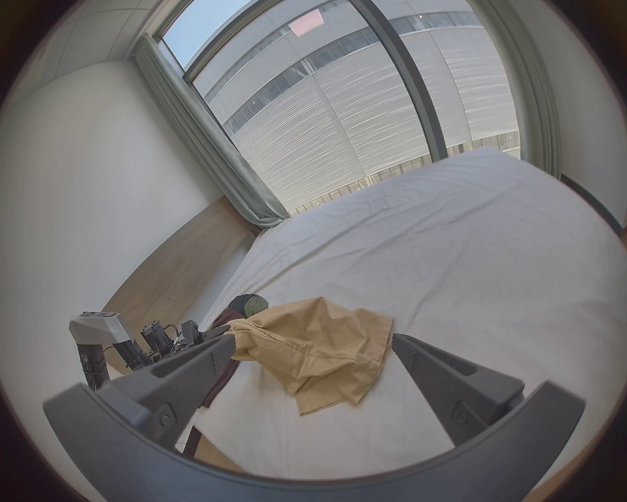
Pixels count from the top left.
The z-distance from the camera to the point at <232, 232> is 52.0 in.
From the lens, the point at <189, 202> is about 42.9 in away.
Given the point at <252, 146> and the point at <404, 128>, the farther one from the lens is the point at <252, 146>.
The distance between the lens and the point at <332, 346> is 14.4 in.
Straight-line distance, the point at <232, 232> to the point at <189, 202>: 16.6 in.
The actual distance between the point at <252, 146> and the point at <332, 346> is close to 58.6 in.
Seen from the camera, the point at <452, 222> lies at a depth of 18.8 in.
